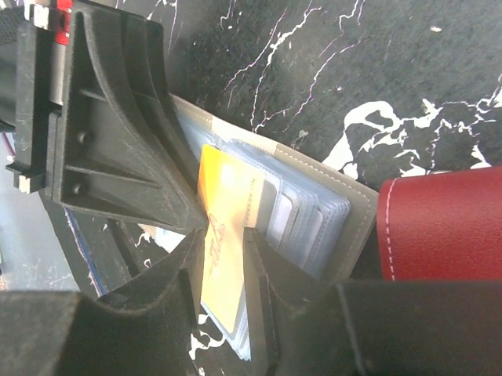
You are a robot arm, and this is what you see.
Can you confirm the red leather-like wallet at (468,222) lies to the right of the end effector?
Yes.
